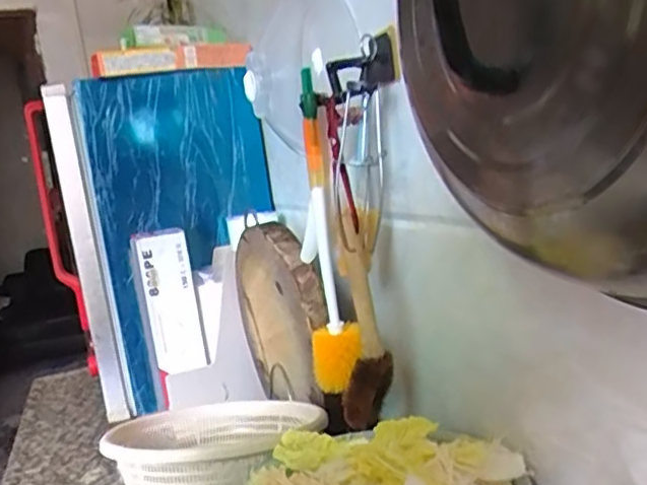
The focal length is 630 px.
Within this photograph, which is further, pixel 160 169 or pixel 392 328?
pixel 160 169

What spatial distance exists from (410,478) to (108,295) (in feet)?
2.485

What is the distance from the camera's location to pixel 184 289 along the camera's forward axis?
1.074 metres

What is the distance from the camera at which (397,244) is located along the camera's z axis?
759 millimetres

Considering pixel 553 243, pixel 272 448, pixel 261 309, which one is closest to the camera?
pixel 553 243

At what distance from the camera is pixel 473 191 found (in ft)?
1.331

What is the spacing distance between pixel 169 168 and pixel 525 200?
88.0cm

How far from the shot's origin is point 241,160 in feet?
3.855

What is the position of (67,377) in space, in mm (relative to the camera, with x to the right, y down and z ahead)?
(-605, 320, 1481)

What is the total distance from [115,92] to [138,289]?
34.4 centimetres

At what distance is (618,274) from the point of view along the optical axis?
35.4 centimetres

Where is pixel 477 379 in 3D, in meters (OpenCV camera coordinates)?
(0.166, 0.148, 0.673)

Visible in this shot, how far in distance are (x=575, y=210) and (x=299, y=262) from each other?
501 mm

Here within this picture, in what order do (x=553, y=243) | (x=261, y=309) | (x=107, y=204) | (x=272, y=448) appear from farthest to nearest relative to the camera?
1. (x=107, y=204)
2. (x=261, y=309)
3. (x=272, y=448)
4. (x=553, y=243)

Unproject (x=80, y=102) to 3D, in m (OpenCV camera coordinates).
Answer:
(-0.416, -0.240, 1.075)

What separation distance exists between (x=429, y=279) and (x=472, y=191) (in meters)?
0.322

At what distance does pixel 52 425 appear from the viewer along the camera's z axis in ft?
3.960

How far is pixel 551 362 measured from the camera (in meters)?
0.540

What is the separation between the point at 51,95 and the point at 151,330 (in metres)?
0.430

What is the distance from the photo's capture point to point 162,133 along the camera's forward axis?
1131mm

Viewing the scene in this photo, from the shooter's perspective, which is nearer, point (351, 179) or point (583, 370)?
point (583, 370)

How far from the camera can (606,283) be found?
1.227 ft

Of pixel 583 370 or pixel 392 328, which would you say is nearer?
pixel 583 370
